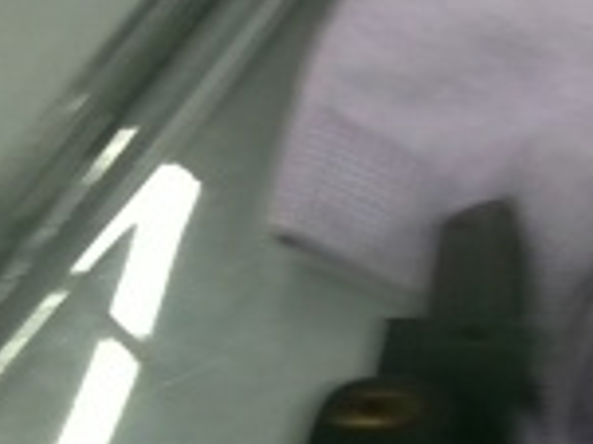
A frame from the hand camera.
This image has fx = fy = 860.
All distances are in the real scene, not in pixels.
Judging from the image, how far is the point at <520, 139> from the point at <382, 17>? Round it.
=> 2 centimetres.
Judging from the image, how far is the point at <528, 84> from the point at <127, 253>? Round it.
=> 6 centimetres.
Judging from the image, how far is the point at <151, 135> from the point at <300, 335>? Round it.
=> 3 centimetres.
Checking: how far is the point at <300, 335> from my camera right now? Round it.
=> 12 centimetres.
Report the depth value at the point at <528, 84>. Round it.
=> 10 centimetres.
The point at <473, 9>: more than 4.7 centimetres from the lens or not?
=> Yes.
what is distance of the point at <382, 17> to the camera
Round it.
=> 9 centimetres.
